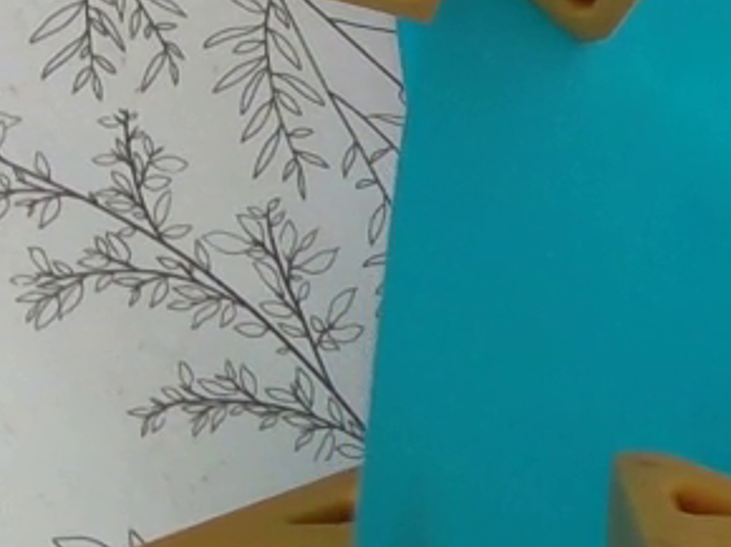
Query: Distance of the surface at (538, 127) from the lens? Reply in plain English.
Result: The surface at (538, 127) is at a depth of 11.6 cm.
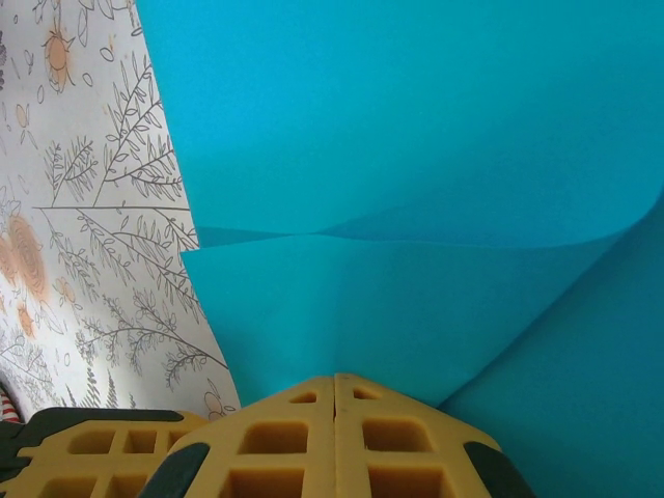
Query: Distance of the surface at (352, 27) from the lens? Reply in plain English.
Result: The surface at (352, 27) is at a depth of 6.9 cm.
